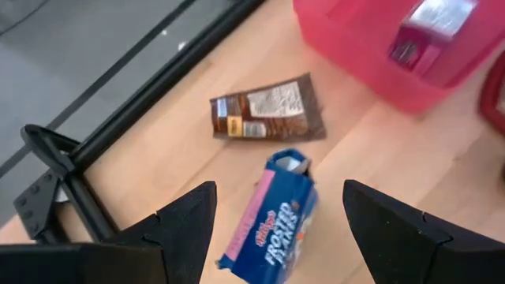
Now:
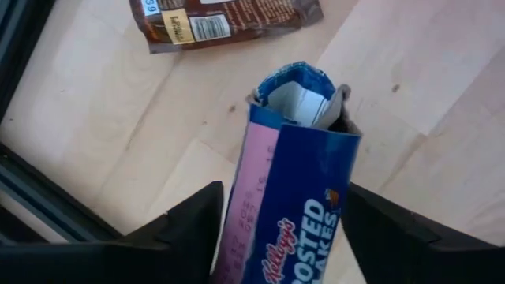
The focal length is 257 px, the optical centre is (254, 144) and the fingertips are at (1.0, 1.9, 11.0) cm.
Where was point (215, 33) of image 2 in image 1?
[256, 133]
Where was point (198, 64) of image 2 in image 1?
[240, 150]
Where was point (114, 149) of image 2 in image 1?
[164, 196]
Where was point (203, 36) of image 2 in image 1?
[248, 134]
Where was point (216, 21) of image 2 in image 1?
[258, 127]
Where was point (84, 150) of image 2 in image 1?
[141, 194]
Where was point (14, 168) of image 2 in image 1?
[89, 196]
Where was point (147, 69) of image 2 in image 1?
[205, 148]
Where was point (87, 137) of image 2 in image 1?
[147, 185]
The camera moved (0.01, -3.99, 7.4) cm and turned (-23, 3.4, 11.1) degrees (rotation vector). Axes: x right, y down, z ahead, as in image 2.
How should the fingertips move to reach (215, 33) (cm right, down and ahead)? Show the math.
Same point in image 1: (256, 133)
Lens distortion: small
Corrected for the turn = (256, 133) rotated by (23, -3.4, -11.1) degrees = (227, 24)
Parallax in x = 227 − 215 = 12 px
Pixels from centre = 227 − 254 = -27 px
Depth = (focal length × move right − pixels from centre × move ahead) / parallax = (257 × 0.01 − (-27) × 7.4) / 12 = (2.57 − (-199.8)) / 12 = 202.37 / 12 = 16.9 cm
Right of the camera = (x − centre x) × depth / focal length = (215 − 254) × 16.9 / 257 = -2.6 cm
Down from the camera = (y − centre y) × depth / focal length = (33 − 144) × 16.9 / 257 = -7.3 cm
Offset = (right, down, depth) − fingertips = (-2.6, -7.3, 16.9) − (1.0, 1.9, 11.0) = (-3.6, -9.2, 5.9) cm
Between the fingers? no
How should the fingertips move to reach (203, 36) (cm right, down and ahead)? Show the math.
Same point in image 1: (248, 134)
Lens distortion: small
Corrected for the turn = (248, 134) rotated by (23, -3.4, -11.1) degrees = (218, 27)
Parallax in x = 218 − 203 = 15 px
Pixels from centre = 218 − 254 = -36 px
Depth = (focal length × move right − pixels from centre × move ahead) / parallax = (257 × 0.01 − (-36) × 7.4) / 15 = (2.57 − (-266.4)) / 15 = 268.97 / 15 = 17.9 cm
Right of the camera = (x − centre x) × depth / focal length = (203 − 254) × 17.9 / 257 = -3.6 cm
Down from the camera = (y − centre y) × depth / focal length = (36 − 144) × 17.9 / 257 = -7.5 cm
Offset = (right, down, depth) − fingertips = (-3.6, -7.5, 17.9) − (1.0, 1.9, 11.0) = (-4.6, -9.4, 6.9) cm
Between the fingers? no
